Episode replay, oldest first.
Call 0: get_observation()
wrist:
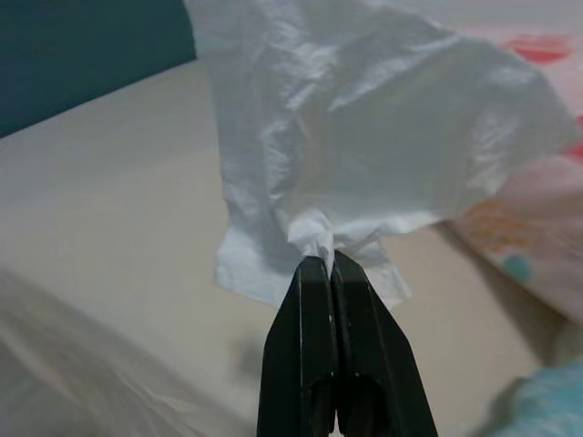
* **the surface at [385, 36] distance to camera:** 9.3 centimeters.
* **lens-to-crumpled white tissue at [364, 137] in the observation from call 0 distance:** 10.7 centimeters.
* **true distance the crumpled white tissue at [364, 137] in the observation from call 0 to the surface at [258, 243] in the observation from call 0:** 5.0 centimeters.
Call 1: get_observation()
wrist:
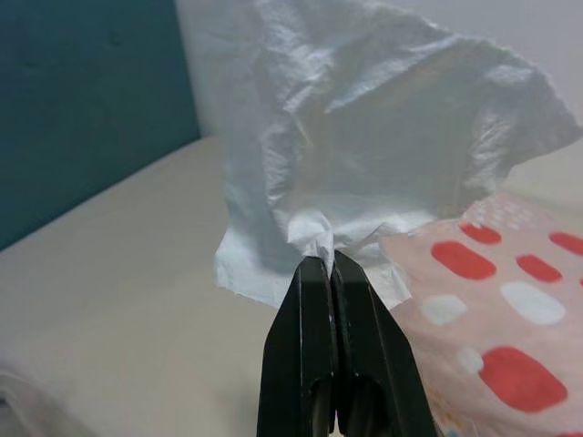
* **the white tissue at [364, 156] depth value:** 11.2 centimeters.
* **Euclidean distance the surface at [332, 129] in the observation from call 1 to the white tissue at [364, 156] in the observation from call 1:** 1.4 centimeters.
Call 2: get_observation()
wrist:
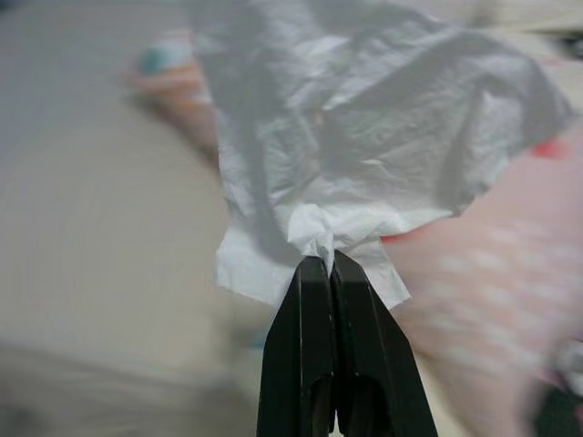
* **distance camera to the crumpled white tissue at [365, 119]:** 11.4 centimeters.
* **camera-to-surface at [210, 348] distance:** 38.7 centimeters.
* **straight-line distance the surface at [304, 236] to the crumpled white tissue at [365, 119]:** 4.0 centimeters.
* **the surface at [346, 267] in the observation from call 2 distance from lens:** 9.3 centimeters.
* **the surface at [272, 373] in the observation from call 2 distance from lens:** 6.9 centimeters.
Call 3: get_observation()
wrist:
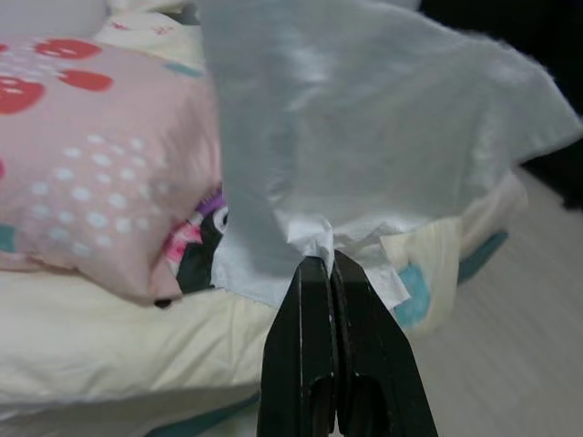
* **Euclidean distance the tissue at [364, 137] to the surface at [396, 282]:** 5.7 centimeters.
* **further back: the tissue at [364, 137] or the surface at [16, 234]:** The surface at [16, 234].
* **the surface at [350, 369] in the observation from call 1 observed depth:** 6.7 centimeters.
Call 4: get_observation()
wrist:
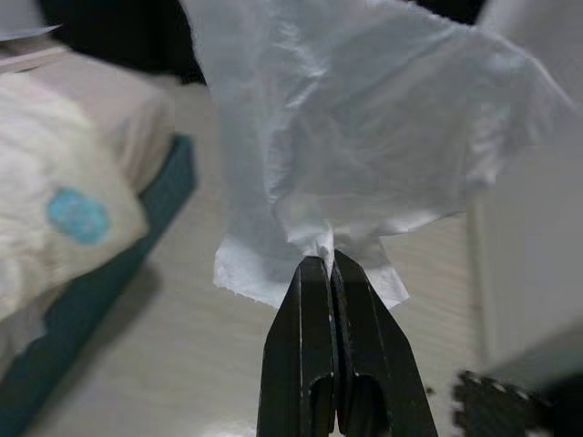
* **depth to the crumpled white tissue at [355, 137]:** 9.4 centimeters.
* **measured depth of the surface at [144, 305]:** 89.3 centimeters.
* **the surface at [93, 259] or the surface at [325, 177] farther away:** The surface at [93, 259].
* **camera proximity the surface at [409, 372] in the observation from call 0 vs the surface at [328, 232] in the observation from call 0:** The surface at [409, 372] in the observation from call 0.
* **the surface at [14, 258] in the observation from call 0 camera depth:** 41.2 centimeters.
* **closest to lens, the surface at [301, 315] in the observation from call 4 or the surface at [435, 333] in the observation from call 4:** The surface at [301, 315] in the observation from call 4.
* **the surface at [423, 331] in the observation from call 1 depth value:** 39.9 centimeters.
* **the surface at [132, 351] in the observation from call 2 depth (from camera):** 39.2 centimeters.
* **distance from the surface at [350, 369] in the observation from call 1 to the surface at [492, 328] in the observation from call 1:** 35.9 centimeters.
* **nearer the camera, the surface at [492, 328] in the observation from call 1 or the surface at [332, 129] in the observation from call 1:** The surface at [332, 129] in the observation from call 1.
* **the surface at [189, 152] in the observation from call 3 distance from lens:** 48.0 centimeters.
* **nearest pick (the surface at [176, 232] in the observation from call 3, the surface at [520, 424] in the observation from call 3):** The surface at [176, 232] in the observation from call 3.
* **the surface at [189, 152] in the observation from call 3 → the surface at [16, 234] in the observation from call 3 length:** 20.8 centimeters.
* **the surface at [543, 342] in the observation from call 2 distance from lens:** 29.0 centimeters.
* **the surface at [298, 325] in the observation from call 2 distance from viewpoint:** 7.6 centimeters.
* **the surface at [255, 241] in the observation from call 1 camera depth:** 12.6 centimeters.
